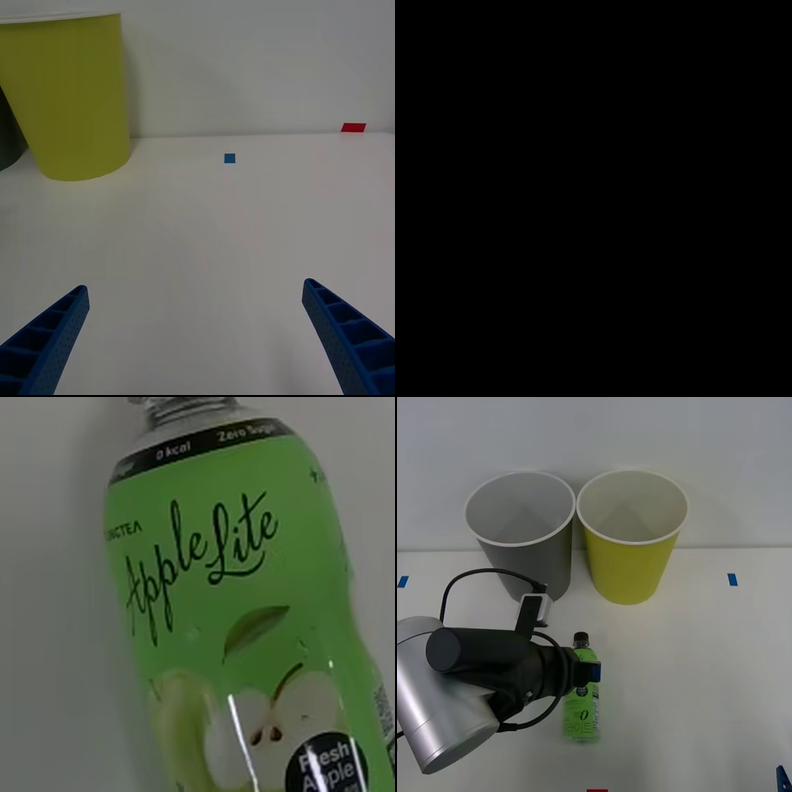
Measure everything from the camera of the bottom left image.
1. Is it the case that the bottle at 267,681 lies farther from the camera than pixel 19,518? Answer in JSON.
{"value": false}
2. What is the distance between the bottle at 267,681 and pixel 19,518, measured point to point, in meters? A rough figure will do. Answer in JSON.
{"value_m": 0.09}
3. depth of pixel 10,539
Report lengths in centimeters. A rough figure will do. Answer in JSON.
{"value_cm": 23}
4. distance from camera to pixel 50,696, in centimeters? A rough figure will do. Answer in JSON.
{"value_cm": 23}
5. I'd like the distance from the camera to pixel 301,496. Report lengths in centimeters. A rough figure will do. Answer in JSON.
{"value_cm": 19}
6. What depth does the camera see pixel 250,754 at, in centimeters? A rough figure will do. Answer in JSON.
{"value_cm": 19}
